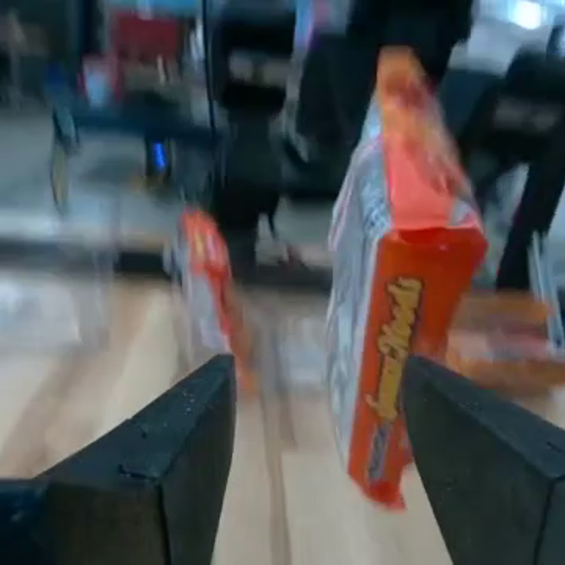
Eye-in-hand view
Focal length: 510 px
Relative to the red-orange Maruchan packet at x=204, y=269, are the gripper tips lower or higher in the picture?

lower

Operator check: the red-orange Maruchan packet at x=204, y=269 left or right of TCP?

left

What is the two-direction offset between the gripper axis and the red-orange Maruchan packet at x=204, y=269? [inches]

left 2.5, then down 2.5

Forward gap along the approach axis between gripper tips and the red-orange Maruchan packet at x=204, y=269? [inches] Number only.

10.7

